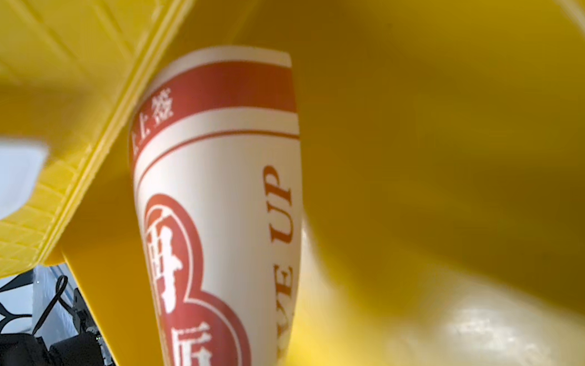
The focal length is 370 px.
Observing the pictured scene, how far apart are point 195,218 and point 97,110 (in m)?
0.038

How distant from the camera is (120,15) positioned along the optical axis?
6.7cm

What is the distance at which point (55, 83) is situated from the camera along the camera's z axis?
7.2 cm

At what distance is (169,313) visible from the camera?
7.3 centimetres

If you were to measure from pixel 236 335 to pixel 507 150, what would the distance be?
93mm

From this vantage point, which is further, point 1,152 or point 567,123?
point 567,123

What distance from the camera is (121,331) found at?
18.3cm

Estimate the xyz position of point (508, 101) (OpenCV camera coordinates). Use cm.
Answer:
(5.7, -2.0, 11.3)

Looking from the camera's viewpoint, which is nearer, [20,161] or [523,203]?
[20,161]

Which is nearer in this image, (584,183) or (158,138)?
(158,138)

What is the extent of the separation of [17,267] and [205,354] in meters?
0.124

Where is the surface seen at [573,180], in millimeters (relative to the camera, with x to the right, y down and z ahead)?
(74, 0, 112)

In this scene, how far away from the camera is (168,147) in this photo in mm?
78

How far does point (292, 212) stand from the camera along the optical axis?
8.6 cm

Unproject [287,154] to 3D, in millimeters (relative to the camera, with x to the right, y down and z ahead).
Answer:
(-2, -6, 85)

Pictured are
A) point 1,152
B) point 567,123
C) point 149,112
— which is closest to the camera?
point 1,152

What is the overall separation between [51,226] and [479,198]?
0.476ft

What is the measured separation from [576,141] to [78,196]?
0.143 metres

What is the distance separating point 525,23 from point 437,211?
0.057 metres

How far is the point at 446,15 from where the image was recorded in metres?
0.111

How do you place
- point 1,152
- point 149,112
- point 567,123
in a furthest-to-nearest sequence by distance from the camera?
point 567,123 > point 149,112 > point 1,152

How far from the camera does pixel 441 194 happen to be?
5.26 inches

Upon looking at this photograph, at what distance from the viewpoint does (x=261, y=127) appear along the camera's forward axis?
0.266ft
